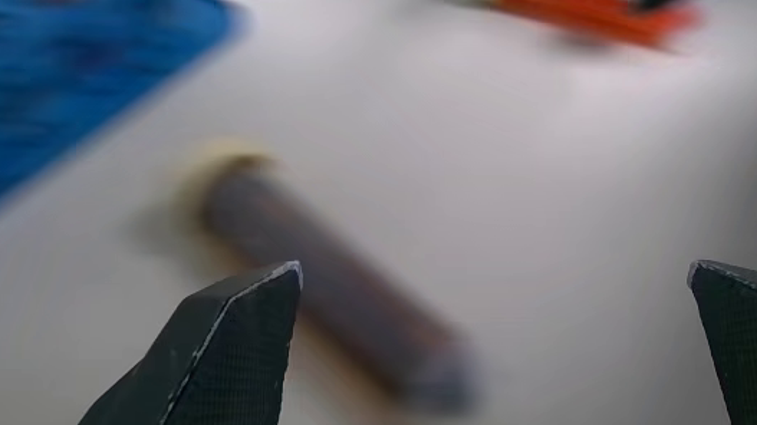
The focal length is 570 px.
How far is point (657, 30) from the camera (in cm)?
26.9
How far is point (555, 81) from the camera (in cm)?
25.2
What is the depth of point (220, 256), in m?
0.185
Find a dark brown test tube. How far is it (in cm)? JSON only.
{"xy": [410, 352], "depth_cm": 14.5}
